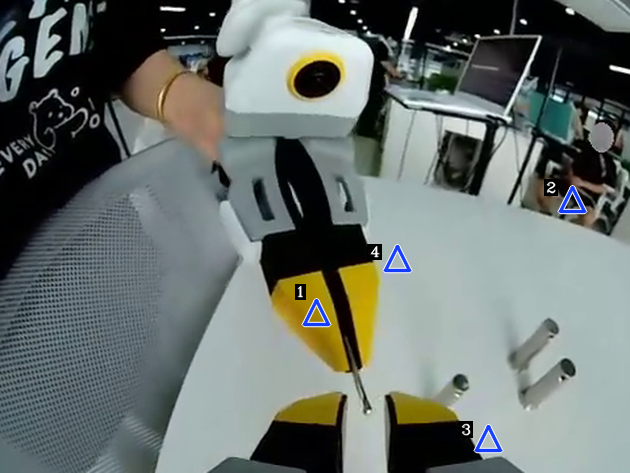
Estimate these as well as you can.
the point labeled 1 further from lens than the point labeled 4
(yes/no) No.
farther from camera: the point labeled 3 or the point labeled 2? The point labeled 2.
